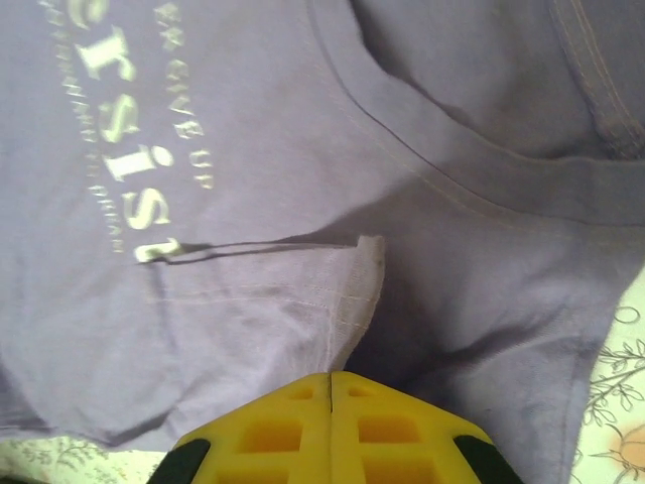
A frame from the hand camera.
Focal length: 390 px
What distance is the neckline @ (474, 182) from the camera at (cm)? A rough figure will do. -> 13
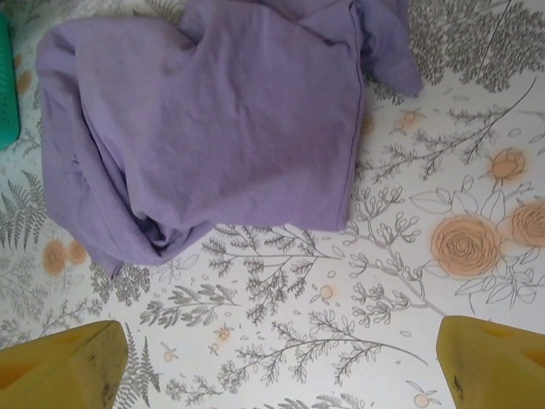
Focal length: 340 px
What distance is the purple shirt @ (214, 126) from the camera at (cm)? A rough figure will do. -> 26
